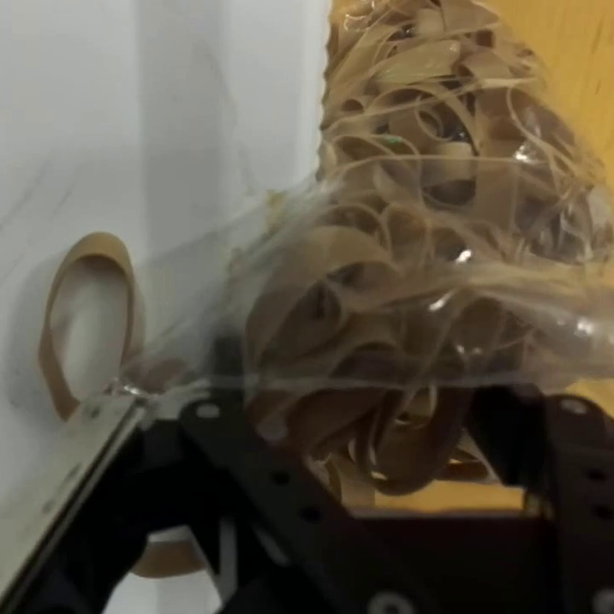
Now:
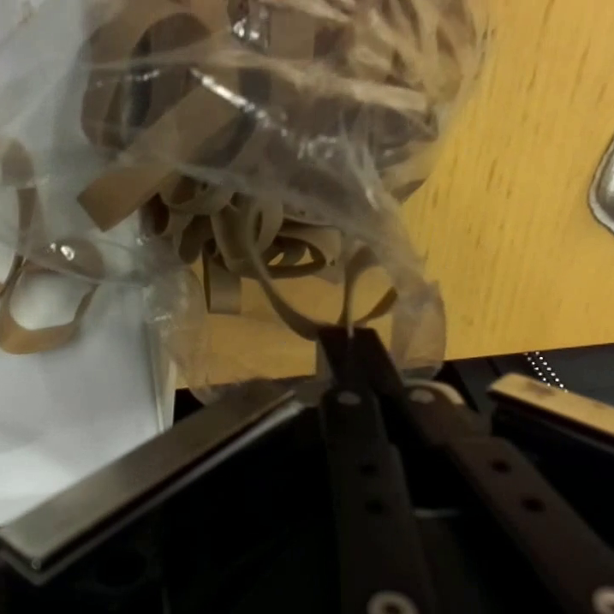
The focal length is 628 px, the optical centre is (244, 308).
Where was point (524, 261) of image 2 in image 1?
hidden
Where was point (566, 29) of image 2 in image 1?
out of view
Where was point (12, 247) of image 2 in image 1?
hidden
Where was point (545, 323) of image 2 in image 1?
hidden
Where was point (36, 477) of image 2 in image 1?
out of view
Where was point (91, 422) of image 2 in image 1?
out of view
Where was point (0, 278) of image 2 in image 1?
hidden
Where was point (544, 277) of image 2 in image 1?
hidden
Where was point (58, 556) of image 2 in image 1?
on the gripper
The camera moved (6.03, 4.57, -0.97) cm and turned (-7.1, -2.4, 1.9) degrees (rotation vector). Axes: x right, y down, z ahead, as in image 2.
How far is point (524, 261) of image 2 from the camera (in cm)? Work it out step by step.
In image 1: hidden, so can't triangulate
Depth ≈ 41.4 cm
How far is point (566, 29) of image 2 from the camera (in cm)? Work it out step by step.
In image 1: out of view, so can't triangulate
Depth ≈ 33.1 cm
